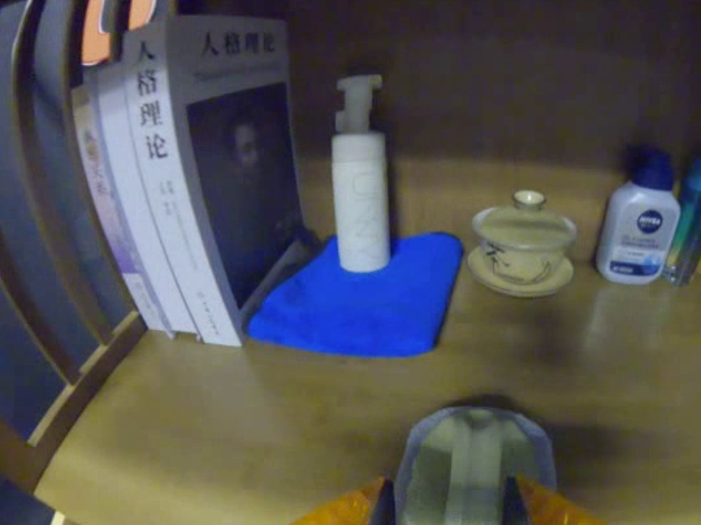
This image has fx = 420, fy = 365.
Between the white pump bottle at pixel <360, 183> and the small lidded tea bowl at pixel <524, 235>, what's closest to the camera?
[A] the small lidded tea bowl
[B] the white pump bottle
A
The slim teal bottle at pixel <697, 216> and point <154, 148>: which is further from the camera?
[A] the slim teal bottle at pixel <697, 216>
[B] point <154, 148>
A
In this photo, does the dark blue cap at pixel <653, 170> lie less than 0.1m from the point the shot was taken from?
[A] Yes
[B] No
B
Point <403, 261>: how much farther than the folded blue cloth at pixel <360, 302>?
[A] 0.03m
[B] 0.08m
[C] 0.05m
[D] 0.02m
C
Let me know the depth of point <626, 146>.
[A] 0.55m
[B] 0.29m
B
